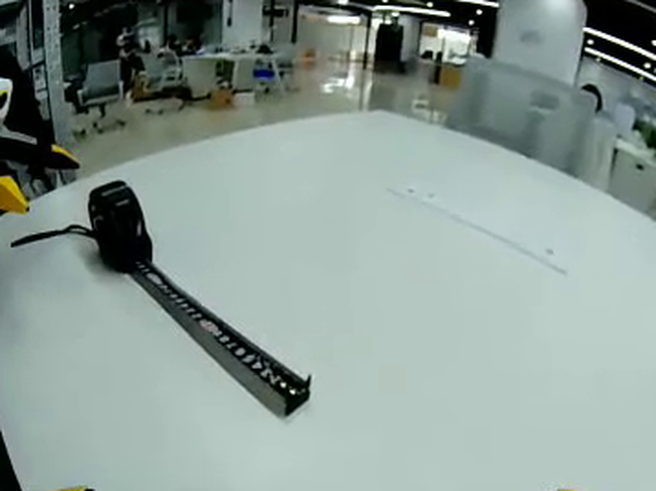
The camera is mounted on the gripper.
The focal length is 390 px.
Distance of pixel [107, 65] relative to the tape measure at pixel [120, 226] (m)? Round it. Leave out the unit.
4.3
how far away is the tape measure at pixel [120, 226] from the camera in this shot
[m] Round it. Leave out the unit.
0.4
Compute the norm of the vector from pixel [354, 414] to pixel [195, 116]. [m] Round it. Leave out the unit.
4.2
